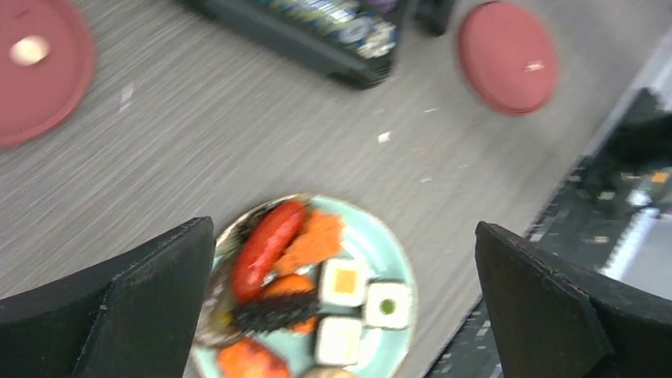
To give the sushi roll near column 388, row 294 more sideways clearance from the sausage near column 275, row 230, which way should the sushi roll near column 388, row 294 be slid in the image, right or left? right
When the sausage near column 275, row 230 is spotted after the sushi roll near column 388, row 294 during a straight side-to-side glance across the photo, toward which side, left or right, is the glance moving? left
